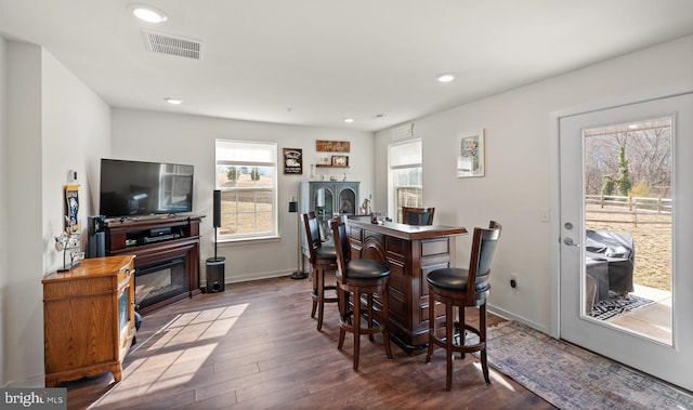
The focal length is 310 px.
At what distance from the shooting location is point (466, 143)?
151 inches

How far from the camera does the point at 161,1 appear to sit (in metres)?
1.78

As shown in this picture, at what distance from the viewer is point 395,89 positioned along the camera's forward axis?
11.0ft

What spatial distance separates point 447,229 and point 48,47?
341 cm

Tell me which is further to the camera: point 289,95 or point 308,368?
point 289,95

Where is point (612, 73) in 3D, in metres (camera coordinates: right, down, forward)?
(2.17, -1.08, 2.53)

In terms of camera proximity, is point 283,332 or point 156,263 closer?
point 283,332

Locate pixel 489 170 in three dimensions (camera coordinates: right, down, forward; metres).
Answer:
(1.65, -0.40, 3.56)

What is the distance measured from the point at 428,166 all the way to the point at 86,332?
4.11m

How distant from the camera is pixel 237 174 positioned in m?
4.86

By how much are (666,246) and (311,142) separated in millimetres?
4458

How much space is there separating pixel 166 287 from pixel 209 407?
92.0 inches

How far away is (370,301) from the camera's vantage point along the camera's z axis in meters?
2.82

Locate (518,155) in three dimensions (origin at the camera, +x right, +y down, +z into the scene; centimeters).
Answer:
(180, -52, 326)

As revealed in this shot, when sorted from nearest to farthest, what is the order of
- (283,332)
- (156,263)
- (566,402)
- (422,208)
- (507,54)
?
(566,402)
(507,54)
(283,332)
(156,263)
(422,208)

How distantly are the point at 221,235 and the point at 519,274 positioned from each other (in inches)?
159

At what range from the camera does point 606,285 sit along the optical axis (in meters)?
2.64

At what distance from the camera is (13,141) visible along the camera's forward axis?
2215mm

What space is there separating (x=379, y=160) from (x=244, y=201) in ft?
8.21

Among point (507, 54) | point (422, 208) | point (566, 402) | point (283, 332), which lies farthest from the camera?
point (422, 208)

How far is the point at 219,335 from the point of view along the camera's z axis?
119 inches

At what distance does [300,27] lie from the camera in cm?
207

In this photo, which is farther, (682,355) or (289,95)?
(289,95)
